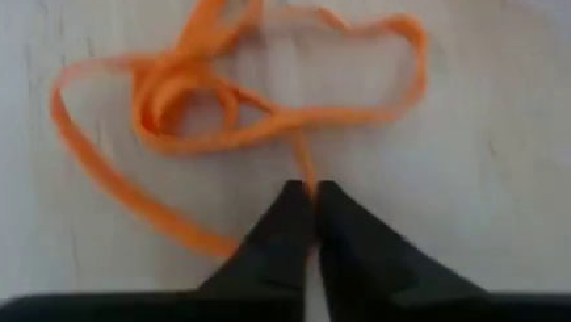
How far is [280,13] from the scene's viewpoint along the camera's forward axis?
0.354 ft

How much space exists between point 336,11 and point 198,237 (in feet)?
0.220

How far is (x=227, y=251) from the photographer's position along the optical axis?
0.104m

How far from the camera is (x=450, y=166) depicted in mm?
110

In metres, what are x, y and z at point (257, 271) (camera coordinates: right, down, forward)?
(-0.004, 0.016, 0.064)

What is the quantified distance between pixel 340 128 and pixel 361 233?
0.035 m

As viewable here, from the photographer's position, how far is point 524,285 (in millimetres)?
111

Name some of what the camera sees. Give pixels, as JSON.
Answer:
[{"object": "single orange strand", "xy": [305, 172]}]

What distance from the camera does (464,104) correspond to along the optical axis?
111mm

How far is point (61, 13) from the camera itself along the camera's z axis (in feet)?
0.339

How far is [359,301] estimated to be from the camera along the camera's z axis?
0.267ft

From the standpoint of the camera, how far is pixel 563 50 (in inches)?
4.47

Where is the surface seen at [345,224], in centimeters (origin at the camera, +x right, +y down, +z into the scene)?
(1.2, 1.2, 8.6)

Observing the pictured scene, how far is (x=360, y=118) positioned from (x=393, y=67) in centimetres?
1.6
